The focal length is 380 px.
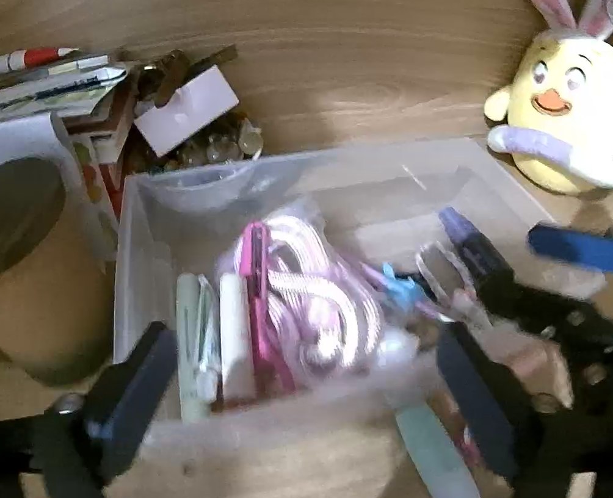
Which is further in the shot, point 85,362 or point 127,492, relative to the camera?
point 85,362

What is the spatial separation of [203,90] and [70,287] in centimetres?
15.8

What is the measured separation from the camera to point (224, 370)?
166mm

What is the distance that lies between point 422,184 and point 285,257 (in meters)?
0.14

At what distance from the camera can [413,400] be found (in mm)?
192

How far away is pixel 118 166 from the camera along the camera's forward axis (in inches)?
8.98

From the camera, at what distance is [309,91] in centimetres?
33.3

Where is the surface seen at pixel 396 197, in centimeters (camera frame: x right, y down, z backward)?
(7.2, -4.1, -29.1)

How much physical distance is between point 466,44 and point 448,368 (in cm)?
37.1

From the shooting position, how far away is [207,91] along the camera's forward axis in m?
0.24

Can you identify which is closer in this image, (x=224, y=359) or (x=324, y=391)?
(x=324, y=391)

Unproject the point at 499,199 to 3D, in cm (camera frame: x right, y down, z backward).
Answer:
(14.3, -3.5, -25.0)

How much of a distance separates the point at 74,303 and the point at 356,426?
0.540 feet

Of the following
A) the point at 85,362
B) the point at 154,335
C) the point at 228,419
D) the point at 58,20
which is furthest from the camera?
the point at 58,20

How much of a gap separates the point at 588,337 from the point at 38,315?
0.23m

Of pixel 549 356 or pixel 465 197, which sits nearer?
pixel 549 356

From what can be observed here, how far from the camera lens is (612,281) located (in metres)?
0.26

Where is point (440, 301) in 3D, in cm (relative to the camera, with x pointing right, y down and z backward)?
(8.5, 3.4, -22.7)

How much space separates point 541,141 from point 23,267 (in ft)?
1.29

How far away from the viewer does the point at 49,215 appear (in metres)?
0.14

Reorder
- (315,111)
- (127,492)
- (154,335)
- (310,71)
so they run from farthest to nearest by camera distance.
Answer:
(315,111) > (310,71) > (127,492) > (154,335)

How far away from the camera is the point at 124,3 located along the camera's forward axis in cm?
22.6

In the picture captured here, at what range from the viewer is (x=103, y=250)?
0.814ft
